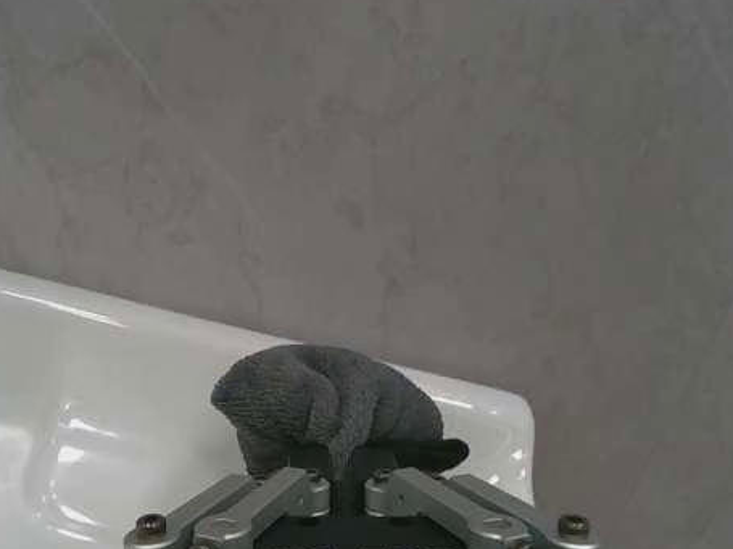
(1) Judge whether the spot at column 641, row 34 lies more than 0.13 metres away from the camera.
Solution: yes
